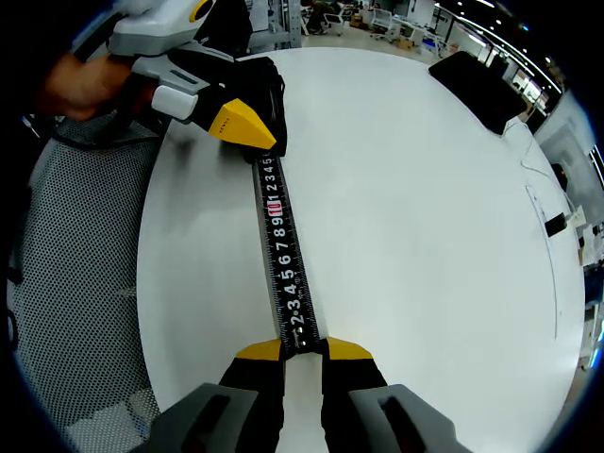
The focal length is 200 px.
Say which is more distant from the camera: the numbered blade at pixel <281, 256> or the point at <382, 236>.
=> The point at <382, 236> is the farther one.
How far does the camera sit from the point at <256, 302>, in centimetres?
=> Estimated at 13.5 centimetres.
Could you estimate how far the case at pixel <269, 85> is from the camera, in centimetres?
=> Maybe 12.6 centimetres.
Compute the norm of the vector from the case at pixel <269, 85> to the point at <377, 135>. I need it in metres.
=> About 0.123 metres, straight-line.
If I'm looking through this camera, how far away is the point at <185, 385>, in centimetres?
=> Looks like 11.1 centimetres.
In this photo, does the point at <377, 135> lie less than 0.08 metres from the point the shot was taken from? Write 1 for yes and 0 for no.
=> 0
